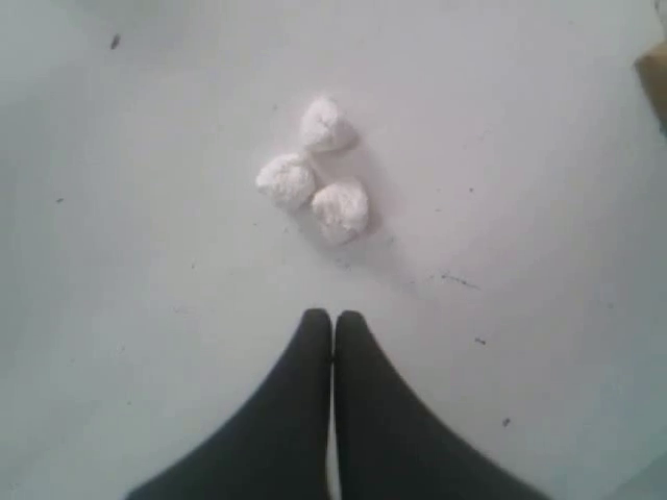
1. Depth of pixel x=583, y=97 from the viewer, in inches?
7.0
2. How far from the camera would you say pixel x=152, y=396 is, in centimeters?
19.5
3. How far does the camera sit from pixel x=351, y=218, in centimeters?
17.6
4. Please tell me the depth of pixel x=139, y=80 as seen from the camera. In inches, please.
7.0
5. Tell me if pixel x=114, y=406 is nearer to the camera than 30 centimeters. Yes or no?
Yes.
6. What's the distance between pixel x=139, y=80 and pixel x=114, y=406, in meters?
0.121
